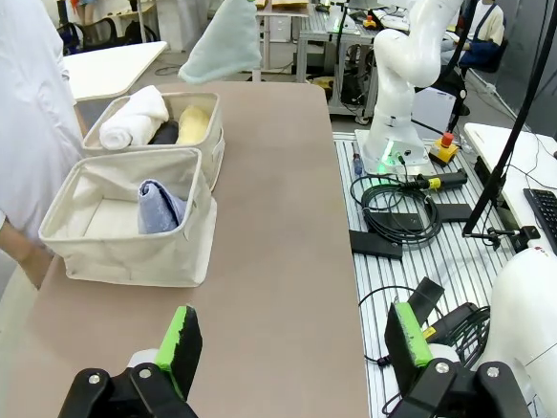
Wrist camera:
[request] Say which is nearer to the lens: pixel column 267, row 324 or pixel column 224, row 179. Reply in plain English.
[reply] Comparing pixel column 267, row 324 and pixel column 224, row 179, the smaller distance from the camera belongs to pixel column 267, row 324.
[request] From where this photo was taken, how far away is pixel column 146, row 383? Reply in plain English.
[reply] The depth of pixel column 146, row 383 is 8.7 cm.
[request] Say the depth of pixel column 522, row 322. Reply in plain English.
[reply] Pixel column 522, row 322 sits 30.1 cm from the camera.
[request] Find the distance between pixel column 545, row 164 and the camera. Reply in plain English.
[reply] Judging by eye, pixel column 545, row 164 is 100.6 cm from the camera.
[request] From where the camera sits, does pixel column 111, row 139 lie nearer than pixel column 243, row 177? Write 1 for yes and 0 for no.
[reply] 1
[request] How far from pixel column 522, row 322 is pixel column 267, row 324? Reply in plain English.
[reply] As the crow flies, pixel column 267, row 324 to pixel column 522, row 322 is 37.1 cm.
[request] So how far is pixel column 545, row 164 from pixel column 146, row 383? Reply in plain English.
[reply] Measured point to point, pixel column 545, row 164 and pixel column 146, row 383 are 139.4 cm apart.
